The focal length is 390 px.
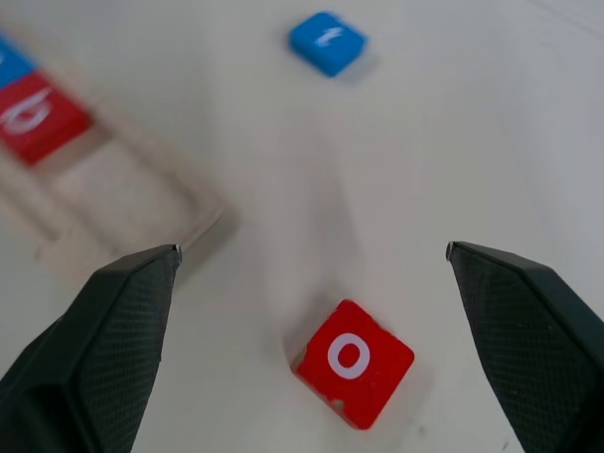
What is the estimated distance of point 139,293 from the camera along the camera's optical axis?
0.076 meters

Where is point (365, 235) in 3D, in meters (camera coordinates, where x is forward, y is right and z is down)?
(0.162, 0.026, 0.004)

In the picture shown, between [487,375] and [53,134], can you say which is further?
[53,134]

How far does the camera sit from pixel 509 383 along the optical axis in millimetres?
77

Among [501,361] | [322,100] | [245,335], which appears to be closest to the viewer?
[501,361]

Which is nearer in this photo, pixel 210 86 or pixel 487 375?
pixel 487 375

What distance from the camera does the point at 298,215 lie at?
0.163m

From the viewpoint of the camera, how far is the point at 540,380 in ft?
0.223

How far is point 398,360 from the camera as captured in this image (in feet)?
0.433

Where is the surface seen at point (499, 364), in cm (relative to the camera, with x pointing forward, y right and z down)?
(8.1, 4.1, 2.8)

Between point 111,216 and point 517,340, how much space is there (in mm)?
139

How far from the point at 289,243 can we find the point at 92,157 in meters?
0.089

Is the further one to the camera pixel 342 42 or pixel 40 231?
pixel 342 42

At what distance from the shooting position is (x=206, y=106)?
17.8 cm

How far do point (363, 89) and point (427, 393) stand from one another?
0.467ft

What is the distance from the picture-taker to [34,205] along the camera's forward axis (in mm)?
145

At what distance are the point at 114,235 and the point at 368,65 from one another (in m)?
0.150

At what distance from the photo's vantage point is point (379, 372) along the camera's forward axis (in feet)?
0.426

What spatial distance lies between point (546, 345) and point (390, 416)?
8.0 cm

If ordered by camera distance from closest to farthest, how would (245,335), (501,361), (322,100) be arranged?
(501,361)
(245,335)
(322,100)

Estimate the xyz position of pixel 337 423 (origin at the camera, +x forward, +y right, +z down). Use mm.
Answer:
(130, 12, 66)

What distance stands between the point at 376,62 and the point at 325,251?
0.113 meters

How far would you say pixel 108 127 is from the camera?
0.541 feet
